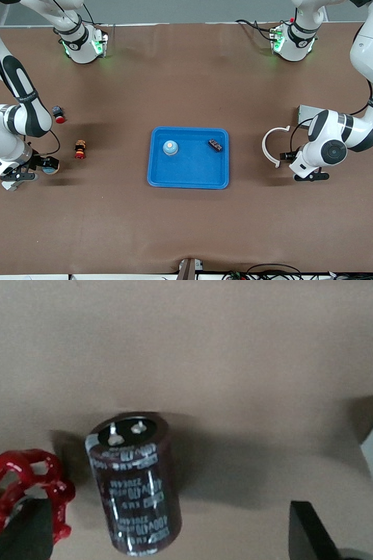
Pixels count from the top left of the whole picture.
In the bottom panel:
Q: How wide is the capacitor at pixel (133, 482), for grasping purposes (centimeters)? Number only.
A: 2.8
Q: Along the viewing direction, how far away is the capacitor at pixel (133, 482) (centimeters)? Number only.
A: 13.6
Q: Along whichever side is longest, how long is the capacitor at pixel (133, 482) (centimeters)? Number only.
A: 5.3
